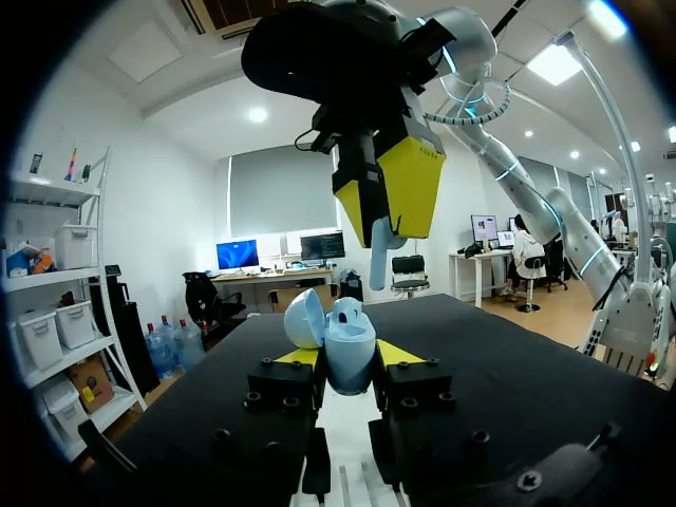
camera range to the pale blue earbud case at <348, 342> - 9 cm
camera proximity pixel <238, 237> vs pixel <281, 129> - pixel <281, 129>
pixel <474, 278> distance from viewpoint - 262 cm
camera depth of pixel <185, 230> - 211 cm
depth at pixel <519, 154> - 286 cm
viewer distance to pixel <494, 264> - 283 cm
